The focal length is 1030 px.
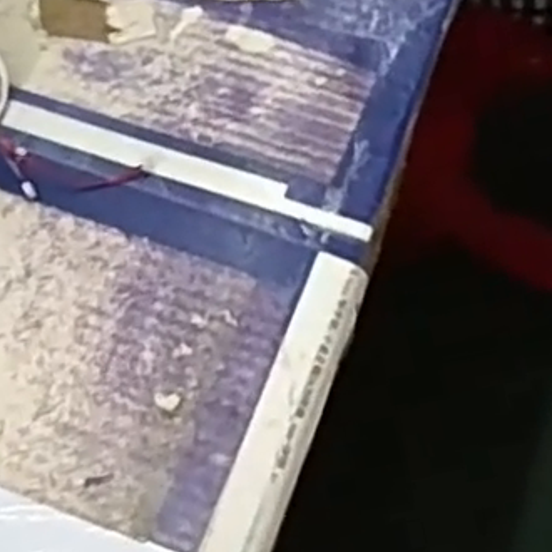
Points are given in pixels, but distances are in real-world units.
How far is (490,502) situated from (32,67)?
0.748 m

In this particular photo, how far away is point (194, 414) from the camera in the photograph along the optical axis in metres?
0.374

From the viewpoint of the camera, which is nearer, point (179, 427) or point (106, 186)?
point (179, 427)

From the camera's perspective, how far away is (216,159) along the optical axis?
41.3 centimetres

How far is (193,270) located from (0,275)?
0.075 meters

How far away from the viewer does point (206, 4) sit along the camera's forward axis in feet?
1.452

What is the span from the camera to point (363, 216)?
1.318ft

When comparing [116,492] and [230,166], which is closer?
[116,492]

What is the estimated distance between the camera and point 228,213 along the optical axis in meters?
0.402

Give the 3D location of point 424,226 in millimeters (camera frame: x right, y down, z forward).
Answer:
(145, -49, 1018)

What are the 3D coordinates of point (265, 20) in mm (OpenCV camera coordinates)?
(-5, -111, 441)

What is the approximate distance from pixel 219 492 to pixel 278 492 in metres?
0.020

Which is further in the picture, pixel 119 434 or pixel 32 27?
pixel 32 27

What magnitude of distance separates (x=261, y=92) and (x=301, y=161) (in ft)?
0.119

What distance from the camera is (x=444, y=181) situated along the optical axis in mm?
1021

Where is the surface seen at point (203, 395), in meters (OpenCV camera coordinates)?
(-0.027, 0.043, 0.377)

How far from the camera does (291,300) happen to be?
0.391 metres

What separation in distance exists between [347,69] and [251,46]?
42 mm

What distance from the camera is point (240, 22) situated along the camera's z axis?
43.8cm

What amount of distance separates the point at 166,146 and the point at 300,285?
0.081m

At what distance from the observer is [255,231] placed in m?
0.398
